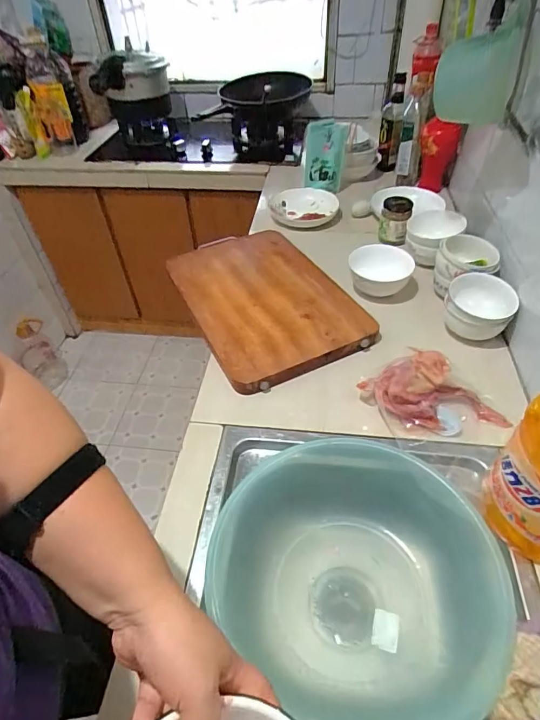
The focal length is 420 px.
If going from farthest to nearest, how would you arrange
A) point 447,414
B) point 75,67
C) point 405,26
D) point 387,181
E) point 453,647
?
1. point 405,26
2. point 75,67
3. point 387,181
4. point 447,414
5. point 453,647

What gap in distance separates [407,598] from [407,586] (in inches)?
0.57

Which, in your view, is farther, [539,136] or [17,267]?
[17,267]

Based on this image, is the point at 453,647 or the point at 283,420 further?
the point at 283,420

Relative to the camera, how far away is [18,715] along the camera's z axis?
1.001ft

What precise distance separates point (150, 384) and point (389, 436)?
121.4 centimetres

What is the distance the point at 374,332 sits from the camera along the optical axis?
28.91 inches

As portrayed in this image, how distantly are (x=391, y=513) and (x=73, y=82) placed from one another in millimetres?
1584

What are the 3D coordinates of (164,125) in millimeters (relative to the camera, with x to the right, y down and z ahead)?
(-344, -764, 1380)

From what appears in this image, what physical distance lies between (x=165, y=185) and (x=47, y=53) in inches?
21.52

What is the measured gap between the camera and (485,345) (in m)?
0.745

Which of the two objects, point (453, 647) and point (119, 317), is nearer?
point (453, 647)

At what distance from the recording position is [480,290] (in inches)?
29.01

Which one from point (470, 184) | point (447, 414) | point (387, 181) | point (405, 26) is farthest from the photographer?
point (405, 26)

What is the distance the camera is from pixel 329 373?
0.716 m

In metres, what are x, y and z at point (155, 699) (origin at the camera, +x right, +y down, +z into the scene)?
(-0.086, 0.255, 0.319)

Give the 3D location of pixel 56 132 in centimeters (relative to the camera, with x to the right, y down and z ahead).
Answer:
(-67.7, -72.3, 134.6)

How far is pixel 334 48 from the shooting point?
4.575 feet

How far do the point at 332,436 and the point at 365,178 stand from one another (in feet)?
3.029

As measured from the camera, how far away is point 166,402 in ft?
5.232

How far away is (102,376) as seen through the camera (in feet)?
5.605

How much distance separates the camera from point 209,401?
0.671 meters

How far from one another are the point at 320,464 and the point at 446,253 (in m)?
0.475
